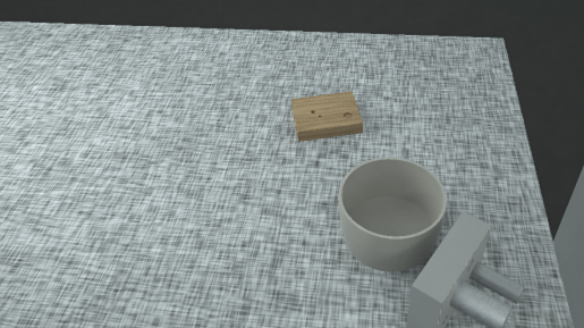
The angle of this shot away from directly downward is 45°.
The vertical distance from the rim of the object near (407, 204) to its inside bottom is 6.2 cm.
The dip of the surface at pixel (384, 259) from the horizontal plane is 85°.
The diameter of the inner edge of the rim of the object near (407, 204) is 11.3 cm.
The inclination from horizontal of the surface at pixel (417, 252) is 85°.
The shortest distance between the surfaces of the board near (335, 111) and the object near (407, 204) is 12.2 cm.
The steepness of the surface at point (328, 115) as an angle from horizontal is 0°.
